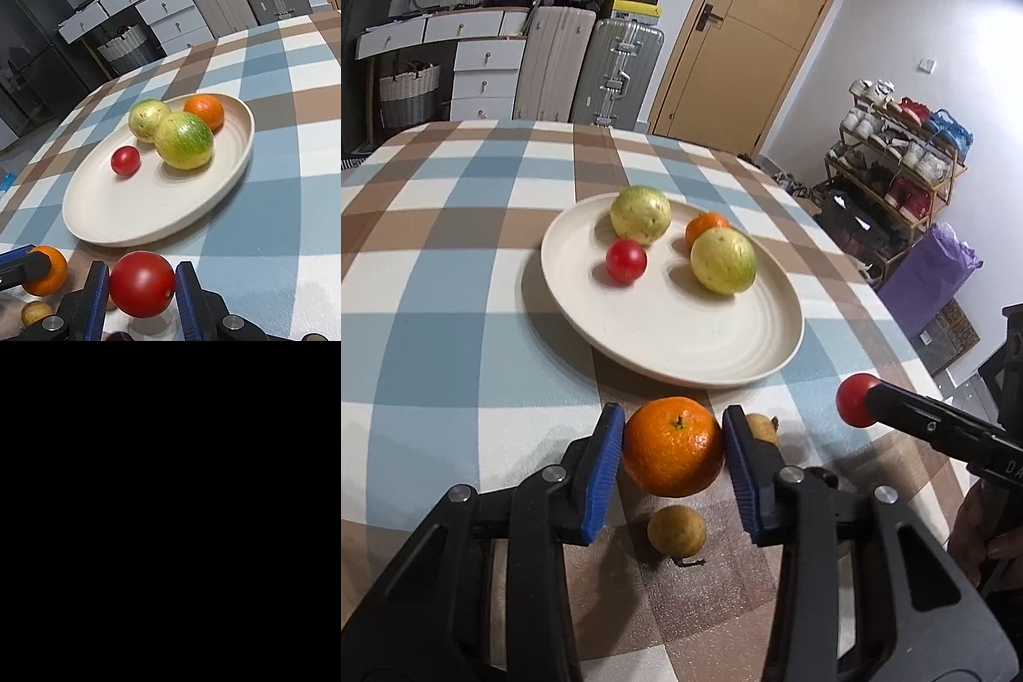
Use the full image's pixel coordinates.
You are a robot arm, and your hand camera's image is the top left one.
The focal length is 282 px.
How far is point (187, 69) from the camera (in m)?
0.452
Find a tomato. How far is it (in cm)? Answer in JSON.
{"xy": [142, 290], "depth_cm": 11.6}
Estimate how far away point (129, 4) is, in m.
1.472
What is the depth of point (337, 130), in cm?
18.4
